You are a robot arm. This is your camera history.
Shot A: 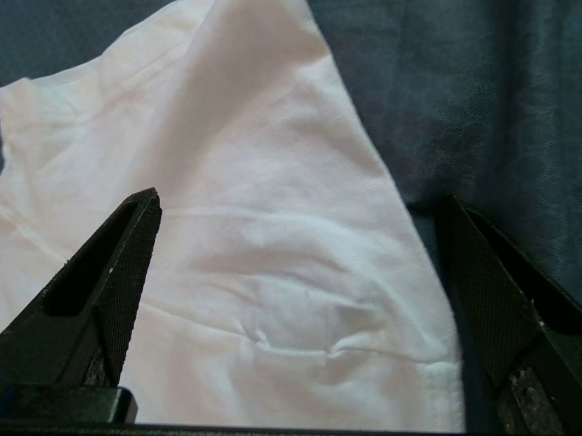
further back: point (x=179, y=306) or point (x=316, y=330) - Point (x=179, y=306)
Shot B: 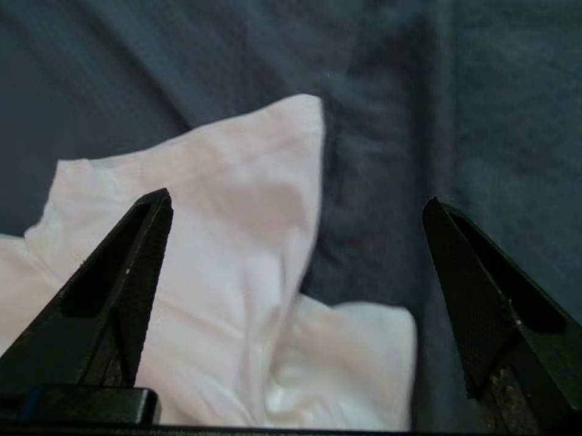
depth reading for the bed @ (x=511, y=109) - 17.6 cm
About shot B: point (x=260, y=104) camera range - 22.1 cm
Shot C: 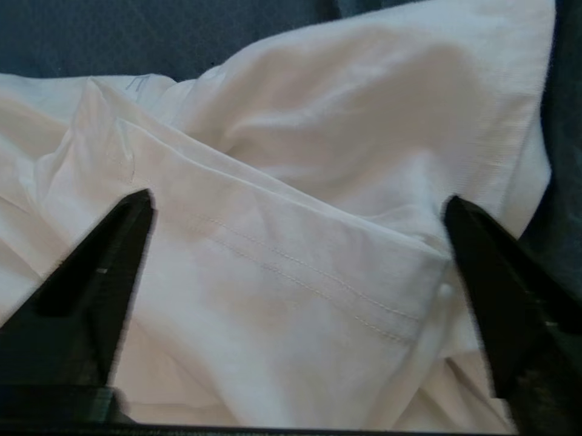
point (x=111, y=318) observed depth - 8.4 cm
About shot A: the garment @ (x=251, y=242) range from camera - 15.5 cm
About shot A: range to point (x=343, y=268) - 13.7 cm
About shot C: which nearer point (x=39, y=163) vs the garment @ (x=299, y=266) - The garment @ (x=299, y=266)
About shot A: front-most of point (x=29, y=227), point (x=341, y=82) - Point (x=341, y=82)
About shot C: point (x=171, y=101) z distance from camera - 18.7 cm
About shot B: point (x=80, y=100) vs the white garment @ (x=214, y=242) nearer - The white garment @ (x=214, y=242)
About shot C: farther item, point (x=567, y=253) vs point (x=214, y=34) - Point (x=214, y=34)
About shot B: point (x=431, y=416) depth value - 15.5 cm
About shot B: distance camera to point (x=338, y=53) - 21.2 cm
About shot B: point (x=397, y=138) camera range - 18.7 cm
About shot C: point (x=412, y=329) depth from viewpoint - 12.0 cm
